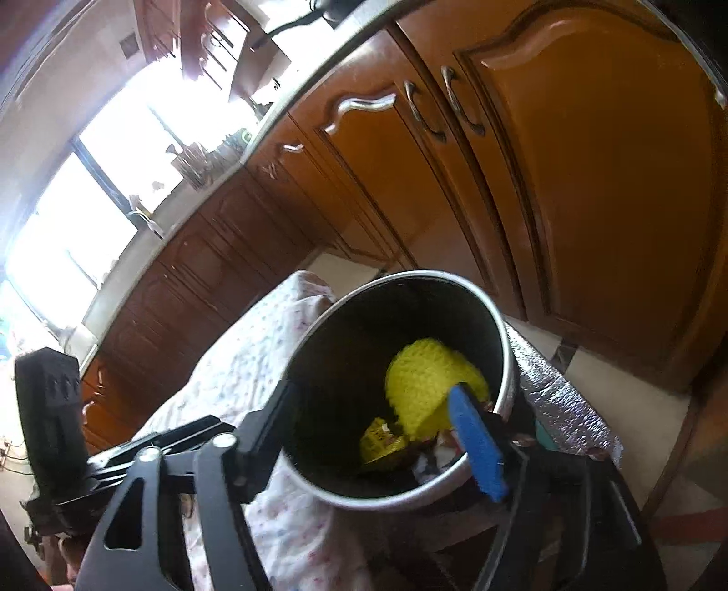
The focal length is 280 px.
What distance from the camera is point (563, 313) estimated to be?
1.581 ft

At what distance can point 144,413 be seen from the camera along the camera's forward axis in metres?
1.167

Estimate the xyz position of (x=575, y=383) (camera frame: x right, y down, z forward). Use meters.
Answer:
(0.466, 0.163, 0.492)

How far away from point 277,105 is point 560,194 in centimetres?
67.5

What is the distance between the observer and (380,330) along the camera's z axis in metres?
0.291

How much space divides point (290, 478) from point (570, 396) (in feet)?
1.246

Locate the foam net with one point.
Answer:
(427, 386)

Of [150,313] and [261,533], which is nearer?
[261,533]

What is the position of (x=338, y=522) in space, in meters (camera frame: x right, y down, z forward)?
(-0.024, 0.166, 0.174)

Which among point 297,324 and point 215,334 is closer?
point 297,324

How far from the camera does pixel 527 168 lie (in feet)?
1.009

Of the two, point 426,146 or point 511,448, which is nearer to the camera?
point 511,448

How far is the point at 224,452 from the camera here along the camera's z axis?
0.071m

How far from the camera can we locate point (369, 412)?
29.4 centimetres

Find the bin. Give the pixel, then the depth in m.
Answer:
(508, 363), 0.147 m

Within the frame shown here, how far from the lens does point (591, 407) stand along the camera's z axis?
28.6 cm

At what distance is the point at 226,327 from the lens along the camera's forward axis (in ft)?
5.029

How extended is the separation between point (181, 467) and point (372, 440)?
0.211 m

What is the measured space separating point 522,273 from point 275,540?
1.877ft
